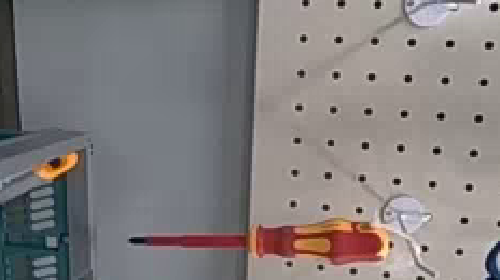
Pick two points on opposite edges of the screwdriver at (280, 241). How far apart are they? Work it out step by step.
Real span ≈ 19.9 cm
Edge pixels: (130, 241), (389, 241)
Apparent span = 389 − 130 = 259 px
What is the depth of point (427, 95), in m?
0.379
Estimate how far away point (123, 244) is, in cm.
50.4
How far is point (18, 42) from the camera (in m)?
0.479
